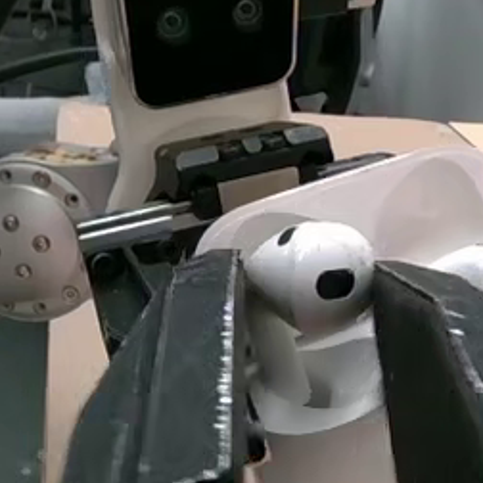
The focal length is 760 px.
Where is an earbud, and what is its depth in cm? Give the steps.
Pixel: (313, 269)
Endpoints: (274, 311), (362, 236)
Span in pixels = √((362 − 274)² + (311 − 236)²) = 116 px
Actual span ≈ 1.5 cm
Distance from the camera = focal length × actual span / span in pixels = 760 × 1.5 / 116 = 9.8 cm
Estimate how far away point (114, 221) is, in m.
0.161
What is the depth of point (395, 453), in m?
0.087
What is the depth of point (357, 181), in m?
0.118
